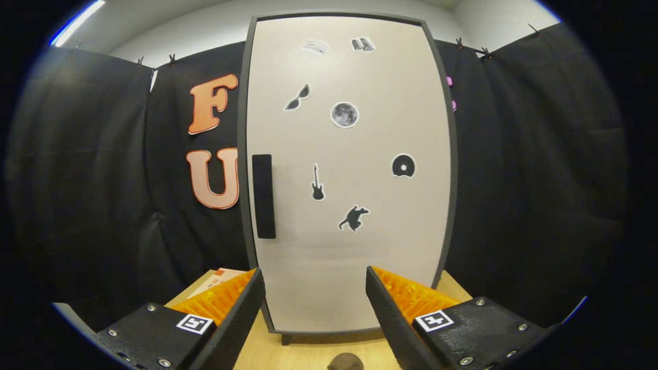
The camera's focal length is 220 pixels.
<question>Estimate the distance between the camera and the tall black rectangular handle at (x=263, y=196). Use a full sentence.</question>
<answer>The range from the camera to the tall black rectangular handle at (x=263, y=196) is 31.0 cm.</answer>
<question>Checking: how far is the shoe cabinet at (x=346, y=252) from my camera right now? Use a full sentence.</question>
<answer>Along the camera's viewing axis, the shoe cabinet at (x=346, y=252) is 34.0 cm out.</answer>
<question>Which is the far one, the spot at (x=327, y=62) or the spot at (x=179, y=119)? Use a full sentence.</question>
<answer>Comparing how far the spot at (x=327, y=62) and the spot at (x=179, y=119) are from the camera, the farther is the spot at (x=179, y=119).</answer>
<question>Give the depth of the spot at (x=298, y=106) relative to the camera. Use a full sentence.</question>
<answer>Relative to the camera, the spot at (x=298, y=106) sits at a depth of 30.4 cm.</answer>
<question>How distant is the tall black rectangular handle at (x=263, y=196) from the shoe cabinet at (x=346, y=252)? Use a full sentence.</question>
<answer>The actual distance between the shoe cabinet at (x=346, y=252) and the tall black rectangular handle at (x=263, y=196) is close to 17.1 cm.</answer>
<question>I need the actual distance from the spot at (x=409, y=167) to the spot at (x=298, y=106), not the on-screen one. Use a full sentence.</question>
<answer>Measured point to point, the spot at (x=409, y=167) and the spot at (x=298, y=106) are 20.4 cm apart.</answer>
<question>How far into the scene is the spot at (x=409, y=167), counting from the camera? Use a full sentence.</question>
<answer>From the look of it, the spot at (x=409, y=167) is 32.4 cm from the camera.</answer>
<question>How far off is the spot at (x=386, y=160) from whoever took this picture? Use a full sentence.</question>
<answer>Looking through the camera, the spot at (x=386, y=160) is about 32.1 cm away.</answer>
